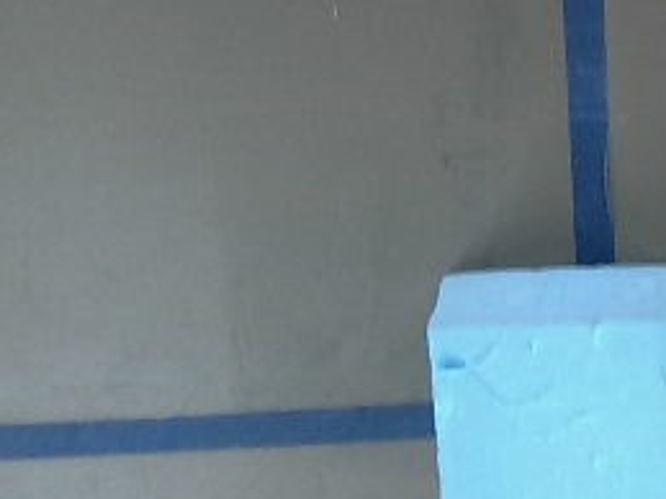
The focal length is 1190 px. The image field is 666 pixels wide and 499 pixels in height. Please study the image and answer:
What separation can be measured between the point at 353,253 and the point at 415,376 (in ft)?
0.117

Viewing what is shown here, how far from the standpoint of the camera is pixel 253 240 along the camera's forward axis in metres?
0.308

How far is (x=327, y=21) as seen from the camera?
29.5 cm

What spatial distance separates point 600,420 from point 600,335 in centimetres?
1.8

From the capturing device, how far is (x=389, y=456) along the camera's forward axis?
1.030 feet

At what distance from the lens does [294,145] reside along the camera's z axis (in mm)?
302

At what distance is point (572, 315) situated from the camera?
25.0 cm

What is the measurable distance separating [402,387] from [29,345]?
96 millimetres

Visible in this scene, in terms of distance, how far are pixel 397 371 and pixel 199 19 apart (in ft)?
0.327

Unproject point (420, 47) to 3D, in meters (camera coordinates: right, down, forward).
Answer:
(0.021, -0.049, 0.292)

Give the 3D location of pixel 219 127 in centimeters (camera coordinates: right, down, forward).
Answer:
(-2.7, -3.0, 30.4)

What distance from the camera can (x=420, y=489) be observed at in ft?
1.032

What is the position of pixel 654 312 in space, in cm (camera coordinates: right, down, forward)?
(6.8, 1.3, 24.7)

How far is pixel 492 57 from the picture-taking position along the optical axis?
0.951 feet

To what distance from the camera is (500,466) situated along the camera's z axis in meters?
0.248

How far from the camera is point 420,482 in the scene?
31.4cm
